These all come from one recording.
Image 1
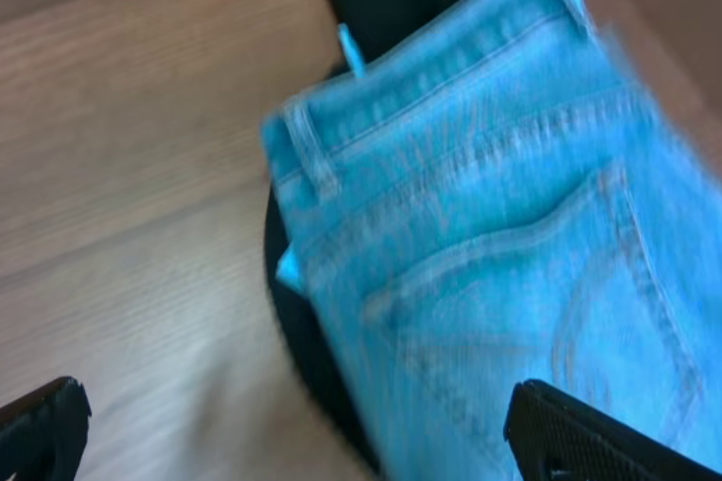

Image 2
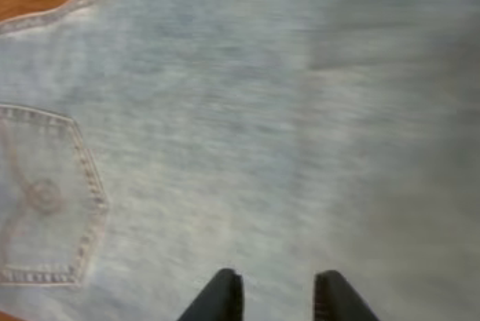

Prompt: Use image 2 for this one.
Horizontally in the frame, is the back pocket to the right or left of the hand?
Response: left

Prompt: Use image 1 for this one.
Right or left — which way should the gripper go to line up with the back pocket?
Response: right

